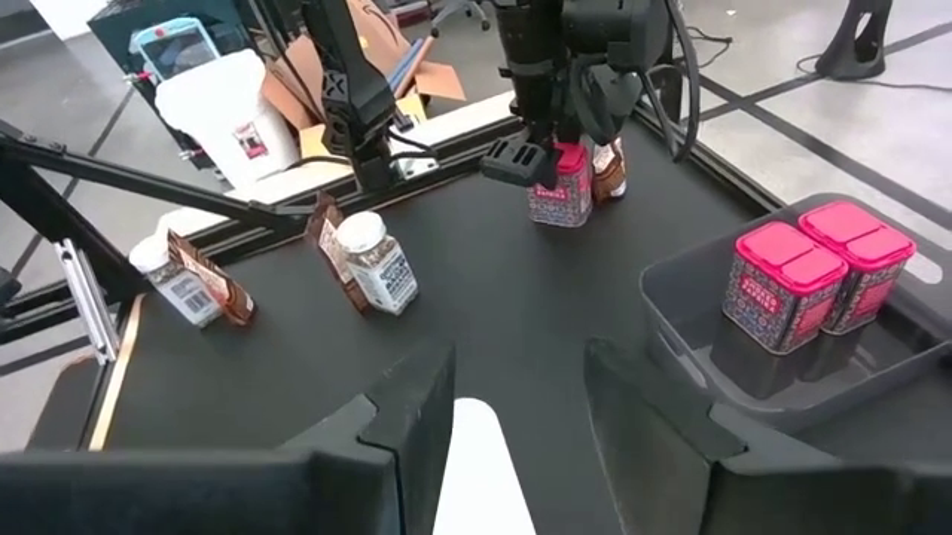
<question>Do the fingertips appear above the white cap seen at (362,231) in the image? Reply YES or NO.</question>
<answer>NO.</answer>
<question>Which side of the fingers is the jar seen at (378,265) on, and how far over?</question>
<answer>Roughly 4.2 inches left for the jar seen at (378,265).</answer>
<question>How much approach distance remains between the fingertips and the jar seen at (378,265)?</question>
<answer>About 13.2 inches along the axis.</answer>
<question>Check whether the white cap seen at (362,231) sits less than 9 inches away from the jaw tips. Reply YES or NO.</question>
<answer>NO</answer>
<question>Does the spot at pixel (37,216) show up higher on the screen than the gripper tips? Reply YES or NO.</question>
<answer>YES.</answer>
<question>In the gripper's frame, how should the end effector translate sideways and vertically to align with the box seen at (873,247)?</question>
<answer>In the end effector's frame, pointing the fingers straight at the box seen at (873,247) calls for a shift of 10.7 inches right and 1.9 inches down.</answer>
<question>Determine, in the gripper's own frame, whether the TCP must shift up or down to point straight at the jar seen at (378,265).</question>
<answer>For pointing at the jar seen at (378,265), the required vertical shift in the tool frame is down.</answer>
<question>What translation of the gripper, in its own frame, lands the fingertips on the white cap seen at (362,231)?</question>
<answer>In the end effector's frame, the offset from the fingertips to the white cap seen at (362,231) is 4.7 inches left, 2.7 inches down and 13.3 inches forward.</answer>
